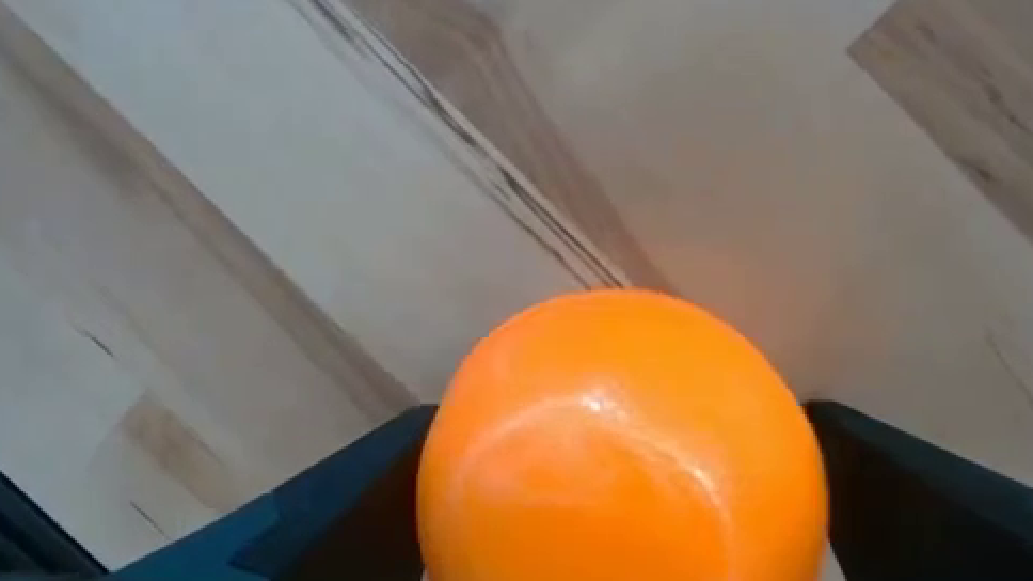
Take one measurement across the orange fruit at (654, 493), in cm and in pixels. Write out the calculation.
Real size ~ 4.8 cm
Endpoints: (419, 493), (824, 493)
Apparent size = 824 - 419 = 405 px
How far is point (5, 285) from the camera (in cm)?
13.5
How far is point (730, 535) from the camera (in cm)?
7.4
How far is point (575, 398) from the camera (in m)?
0.077
